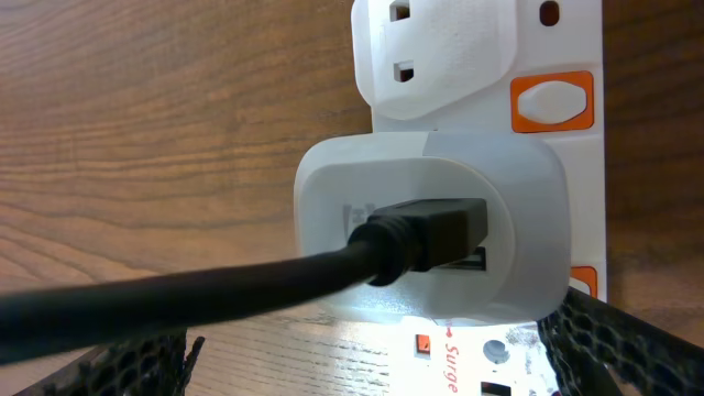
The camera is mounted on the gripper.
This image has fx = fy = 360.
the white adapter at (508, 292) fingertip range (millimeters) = 42
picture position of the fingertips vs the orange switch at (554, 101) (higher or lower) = lower
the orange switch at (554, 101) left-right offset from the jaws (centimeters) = 6 to the right
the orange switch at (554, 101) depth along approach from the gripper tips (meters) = 0.03
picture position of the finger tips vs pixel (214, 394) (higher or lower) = higher
